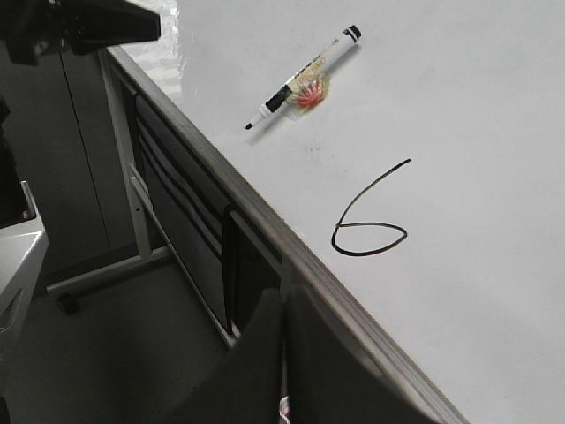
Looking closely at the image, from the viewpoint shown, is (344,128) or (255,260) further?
(255,260)

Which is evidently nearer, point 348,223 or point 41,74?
point 348,223

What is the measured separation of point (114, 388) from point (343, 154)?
3.718ft

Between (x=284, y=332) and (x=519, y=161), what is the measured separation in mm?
259

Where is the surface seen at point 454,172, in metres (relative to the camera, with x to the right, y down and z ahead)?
(0.124, -0.022, 0.319)

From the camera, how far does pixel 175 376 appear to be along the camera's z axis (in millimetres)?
1232

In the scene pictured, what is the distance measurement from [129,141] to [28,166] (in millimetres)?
245

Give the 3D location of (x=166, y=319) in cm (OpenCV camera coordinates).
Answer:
(-37.3, 36.3, 135.4)

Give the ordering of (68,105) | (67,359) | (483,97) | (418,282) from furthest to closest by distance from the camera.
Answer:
(67,359), (68,105), (483,97), (418,282)

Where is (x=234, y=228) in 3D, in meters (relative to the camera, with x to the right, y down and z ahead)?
(-0.073, 0.036, 0.612)

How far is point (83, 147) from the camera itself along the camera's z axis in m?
1.128

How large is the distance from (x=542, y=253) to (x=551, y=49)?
0.155m

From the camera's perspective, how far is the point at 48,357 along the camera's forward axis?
126.8 centimetres

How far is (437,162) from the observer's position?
329 millimetres

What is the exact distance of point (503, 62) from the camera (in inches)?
13.08

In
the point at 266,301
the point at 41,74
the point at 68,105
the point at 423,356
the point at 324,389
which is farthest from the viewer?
the point at 68,105

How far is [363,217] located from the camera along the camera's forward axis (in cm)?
34.5

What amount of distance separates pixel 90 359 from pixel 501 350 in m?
1.277

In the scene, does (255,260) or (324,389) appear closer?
(324,389)

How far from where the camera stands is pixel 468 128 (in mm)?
326

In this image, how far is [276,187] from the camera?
0.404m

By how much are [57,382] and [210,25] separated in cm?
111.8

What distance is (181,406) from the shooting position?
0.220ft
